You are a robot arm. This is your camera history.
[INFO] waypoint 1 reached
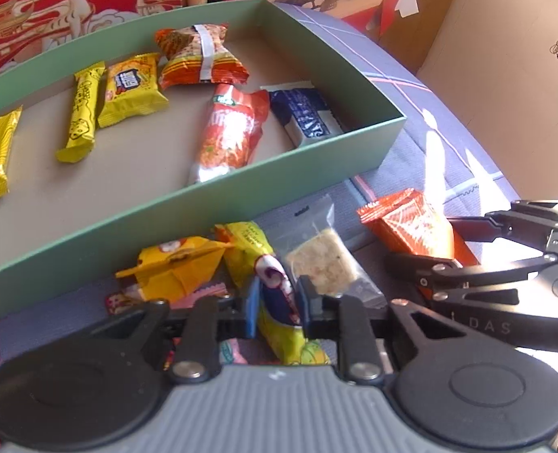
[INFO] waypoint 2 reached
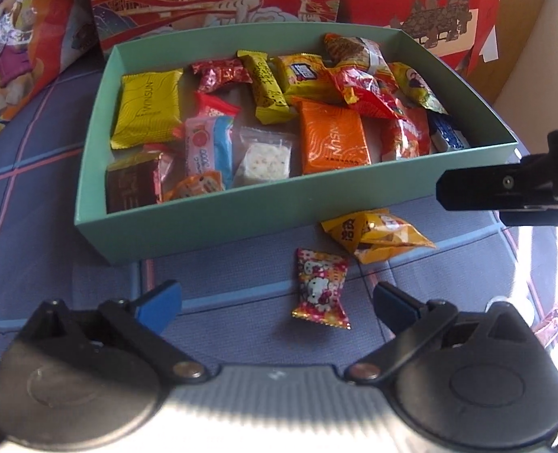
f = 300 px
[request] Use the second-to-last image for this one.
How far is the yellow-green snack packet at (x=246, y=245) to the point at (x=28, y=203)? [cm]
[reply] approximately 19.0 centimeters
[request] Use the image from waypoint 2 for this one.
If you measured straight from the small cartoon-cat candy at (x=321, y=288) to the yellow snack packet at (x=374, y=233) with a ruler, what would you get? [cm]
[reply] approximately 4.8 centimeters
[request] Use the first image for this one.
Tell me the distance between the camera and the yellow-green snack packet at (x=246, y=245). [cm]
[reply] approximately 16.2 centimeters
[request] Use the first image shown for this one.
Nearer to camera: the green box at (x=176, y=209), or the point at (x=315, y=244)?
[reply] the green box at (x=176, y=209)
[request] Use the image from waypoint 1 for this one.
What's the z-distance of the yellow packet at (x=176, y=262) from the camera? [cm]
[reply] approximately 14.1 centimeters
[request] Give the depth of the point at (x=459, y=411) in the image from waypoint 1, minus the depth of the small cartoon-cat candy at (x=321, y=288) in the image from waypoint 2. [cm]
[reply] -14.1 centimeters
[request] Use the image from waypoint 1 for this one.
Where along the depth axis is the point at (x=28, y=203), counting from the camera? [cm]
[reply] approximately 18.2 centimeters
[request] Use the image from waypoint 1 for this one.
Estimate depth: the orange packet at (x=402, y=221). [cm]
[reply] approximately 18.9 centimeters
